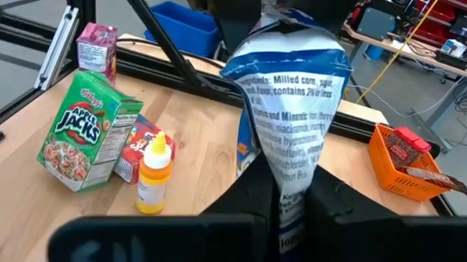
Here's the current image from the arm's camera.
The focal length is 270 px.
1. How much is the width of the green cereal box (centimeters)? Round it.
8
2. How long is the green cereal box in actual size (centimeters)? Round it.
12
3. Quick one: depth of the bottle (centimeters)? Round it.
28
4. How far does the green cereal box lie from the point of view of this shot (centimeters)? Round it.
29
